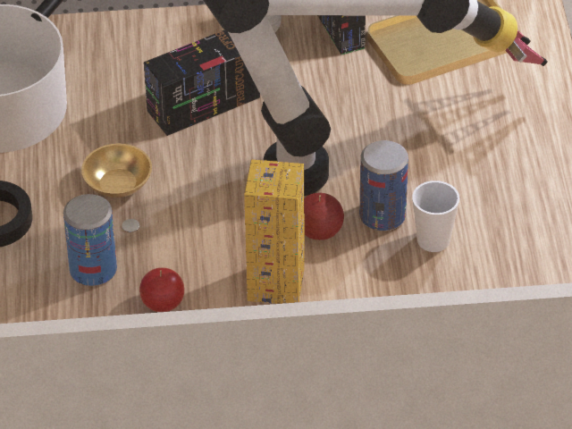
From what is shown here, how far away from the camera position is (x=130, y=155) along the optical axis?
135.11 inches

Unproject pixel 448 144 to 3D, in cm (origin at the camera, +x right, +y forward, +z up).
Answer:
(23.7, 347.1, 10.2)

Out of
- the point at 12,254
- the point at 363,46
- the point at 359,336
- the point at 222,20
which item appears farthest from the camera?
the point at 363,46

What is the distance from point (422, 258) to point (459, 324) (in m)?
0.647

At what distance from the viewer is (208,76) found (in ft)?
11.322

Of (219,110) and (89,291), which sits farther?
(219,110)

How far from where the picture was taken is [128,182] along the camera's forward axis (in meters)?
3.416

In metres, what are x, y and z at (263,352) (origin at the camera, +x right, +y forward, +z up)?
(-0.026, 2.675, -0.155)

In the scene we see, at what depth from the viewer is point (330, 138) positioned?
11.423 feet

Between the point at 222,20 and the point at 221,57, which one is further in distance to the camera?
the point at 221,57

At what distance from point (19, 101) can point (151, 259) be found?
12.15 inches

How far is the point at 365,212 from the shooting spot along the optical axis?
3.336 meters

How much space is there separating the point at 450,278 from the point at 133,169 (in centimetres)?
49.5

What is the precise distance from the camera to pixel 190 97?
3.460 metres

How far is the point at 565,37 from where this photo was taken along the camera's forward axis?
3.630 metres

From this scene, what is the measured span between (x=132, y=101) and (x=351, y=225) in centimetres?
41.2

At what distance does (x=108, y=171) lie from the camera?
3.432 metres

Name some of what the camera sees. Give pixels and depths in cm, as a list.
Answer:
- bowl (116, 170): 343.4 cm
